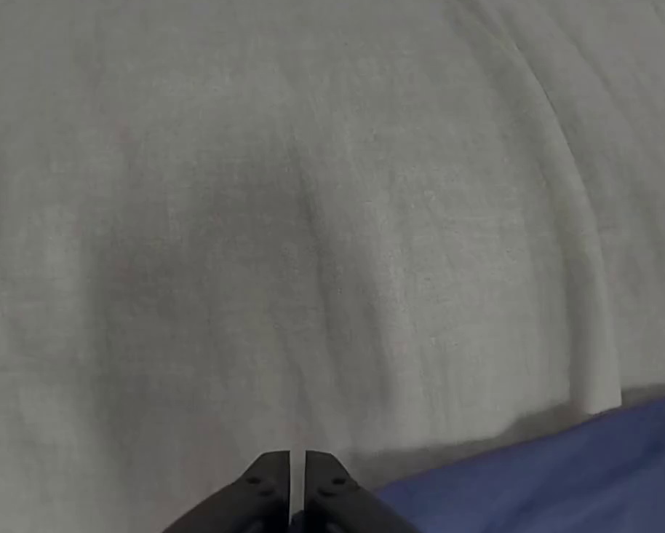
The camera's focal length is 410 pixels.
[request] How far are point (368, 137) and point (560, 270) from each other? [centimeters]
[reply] Somewhere around 10.6 cm.
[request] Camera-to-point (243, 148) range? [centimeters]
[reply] Point (243, 148) sits about 17.6 cm away.
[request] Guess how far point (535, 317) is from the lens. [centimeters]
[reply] Approximately 15.7 cm.
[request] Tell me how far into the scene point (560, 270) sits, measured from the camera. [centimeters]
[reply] I'd say 16.7 cm.
